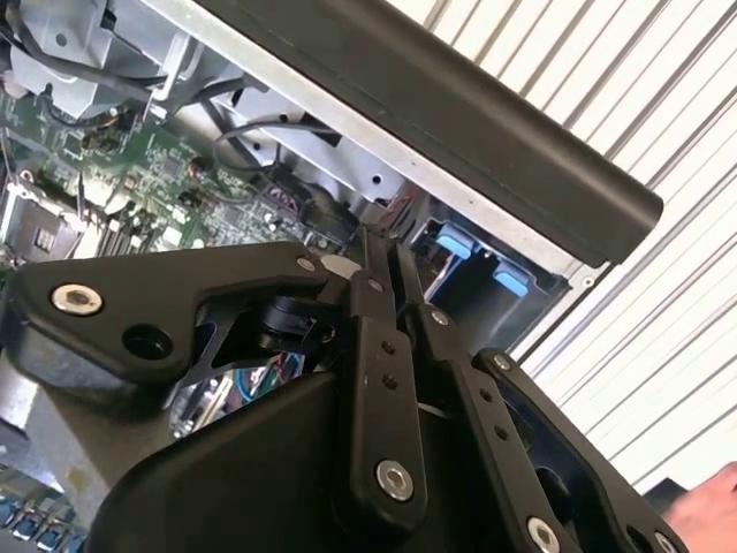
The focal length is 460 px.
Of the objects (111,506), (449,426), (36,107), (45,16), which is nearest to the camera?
(111,506)

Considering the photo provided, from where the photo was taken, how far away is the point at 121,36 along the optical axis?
0.816ft

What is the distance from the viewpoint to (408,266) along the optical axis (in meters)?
0.152

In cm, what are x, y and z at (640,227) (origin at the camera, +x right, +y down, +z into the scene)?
(11.0, -1.9, 18.1)

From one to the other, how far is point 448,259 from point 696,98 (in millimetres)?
222

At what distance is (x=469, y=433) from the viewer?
8.4 centimetres

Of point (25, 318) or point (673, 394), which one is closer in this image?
point (25, 318)

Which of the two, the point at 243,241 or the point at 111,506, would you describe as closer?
the point at 111,506

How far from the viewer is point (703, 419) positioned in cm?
39.7

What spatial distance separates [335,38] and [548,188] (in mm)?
100

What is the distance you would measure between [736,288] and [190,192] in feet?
1.412

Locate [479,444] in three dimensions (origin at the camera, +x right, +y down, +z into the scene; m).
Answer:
(0.020, 0.030, 0.080)

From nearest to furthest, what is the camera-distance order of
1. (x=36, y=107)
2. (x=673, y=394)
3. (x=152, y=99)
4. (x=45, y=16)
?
(x=152, y=99) → (x=45, y=16) → (x=36, y=107) → (x=673, y=394)

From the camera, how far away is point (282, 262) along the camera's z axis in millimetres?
112

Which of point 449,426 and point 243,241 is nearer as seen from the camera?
point 449,426

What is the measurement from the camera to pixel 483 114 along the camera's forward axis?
17.3 cm

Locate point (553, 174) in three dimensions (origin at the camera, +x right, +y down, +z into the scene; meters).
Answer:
(0.073, -0.039, 0.178)

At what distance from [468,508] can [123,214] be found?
0.383m

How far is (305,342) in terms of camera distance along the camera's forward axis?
11.5 cm

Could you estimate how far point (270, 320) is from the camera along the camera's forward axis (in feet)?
0.360

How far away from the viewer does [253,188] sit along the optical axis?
0.354 m

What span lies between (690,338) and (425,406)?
1.213 ft

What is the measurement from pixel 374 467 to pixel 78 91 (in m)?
0.290
